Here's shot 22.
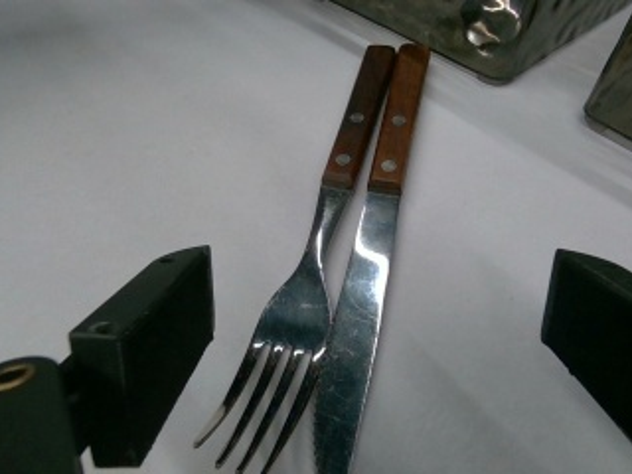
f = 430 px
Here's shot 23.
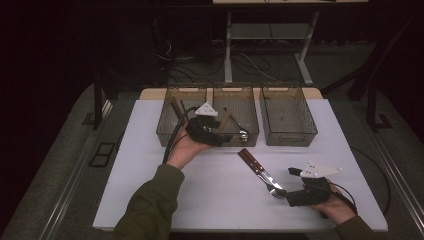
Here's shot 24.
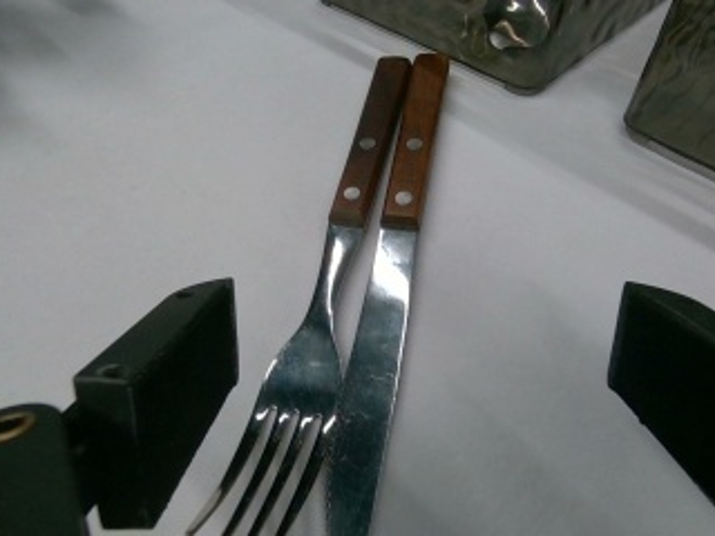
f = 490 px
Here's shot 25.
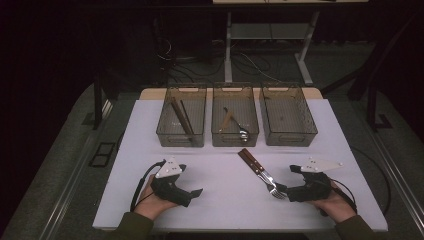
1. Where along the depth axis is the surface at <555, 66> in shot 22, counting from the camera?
21.4 centimetres
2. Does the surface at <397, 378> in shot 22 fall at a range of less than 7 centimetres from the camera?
no
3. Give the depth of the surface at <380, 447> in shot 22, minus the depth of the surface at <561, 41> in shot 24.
-8.1 centimetres
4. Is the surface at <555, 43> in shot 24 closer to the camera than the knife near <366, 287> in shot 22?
no
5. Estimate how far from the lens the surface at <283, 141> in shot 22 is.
19.2 centimetres
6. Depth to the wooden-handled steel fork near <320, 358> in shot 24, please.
14.1 centimetres
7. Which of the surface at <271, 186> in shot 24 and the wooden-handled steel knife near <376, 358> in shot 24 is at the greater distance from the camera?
the surface at <271, 186> in shot 24
